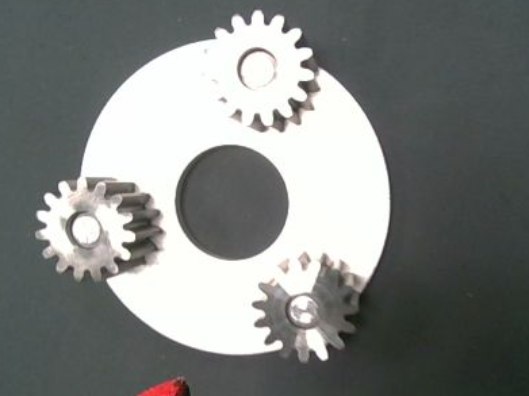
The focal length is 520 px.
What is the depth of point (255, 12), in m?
0.203
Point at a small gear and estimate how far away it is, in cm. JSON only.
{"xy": [102, 227], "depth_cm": 20.4}
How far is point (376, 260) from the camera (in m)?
0.231
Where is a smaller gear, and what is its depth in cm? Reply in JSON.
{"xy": [261, 72], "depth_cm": 19.9}
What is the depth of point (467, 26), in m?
0.223
